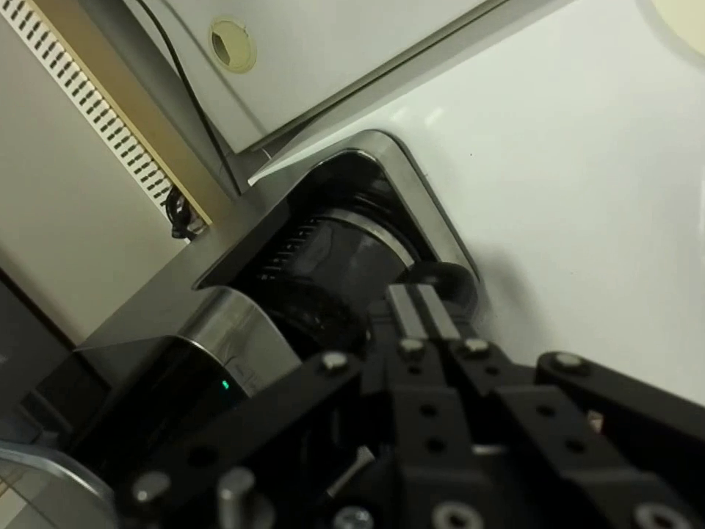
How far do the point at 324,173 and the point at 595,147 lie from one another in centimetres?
21.7

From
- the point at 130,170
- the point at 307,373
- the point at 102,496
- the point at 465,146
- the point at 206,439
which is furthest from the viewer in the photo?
the point at 130,170

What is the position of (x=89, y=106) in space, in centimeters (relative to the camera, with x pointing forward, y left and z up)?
(65.4, 32.8, 19.8)

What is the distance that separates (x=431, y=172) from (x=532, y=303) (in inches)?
6.43

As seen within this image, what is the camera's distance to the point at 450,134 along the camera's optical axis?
1.569 ft

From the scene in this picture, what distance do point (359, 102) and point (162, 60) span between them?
313mm

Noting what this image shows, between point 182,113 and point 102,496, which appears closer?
point 102,496

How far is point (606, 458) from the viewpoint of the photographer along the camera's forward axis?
8.9 centimetres

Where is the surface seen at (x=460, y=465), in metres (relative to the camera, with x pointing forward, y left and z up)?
(0.085, -0.017, -0.031)

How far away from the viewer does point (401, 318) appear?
15.0 centimetres

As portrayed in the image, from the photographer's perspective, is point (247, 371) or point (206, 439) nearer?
point (206, 439)

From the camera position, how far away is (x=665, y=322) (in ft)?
1.59

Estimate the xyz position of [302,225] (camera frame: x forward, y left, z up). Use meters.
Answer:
(0.466, 0.043, 0.034)

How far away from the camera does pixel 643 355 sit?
1.680 feet

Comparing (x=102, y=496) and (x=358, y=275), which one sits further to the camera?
(x=358, y=275)

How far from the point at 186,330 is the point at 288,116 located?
0.47 metres

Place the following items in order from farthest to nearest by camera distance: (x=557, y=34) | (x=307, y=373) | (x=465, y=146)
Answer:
(x=465, y=146), (x=557, y=34), (x=307, y=373)

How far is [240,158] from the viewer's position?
0.77 metres

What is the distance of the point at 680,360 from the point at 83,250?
626mm

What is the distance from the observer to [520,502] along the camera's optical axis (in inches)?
3.43

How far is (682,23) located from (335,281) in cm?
28.7

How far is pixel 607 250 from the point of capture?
473 millimetres

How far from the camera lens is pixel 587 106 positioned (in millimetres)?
415
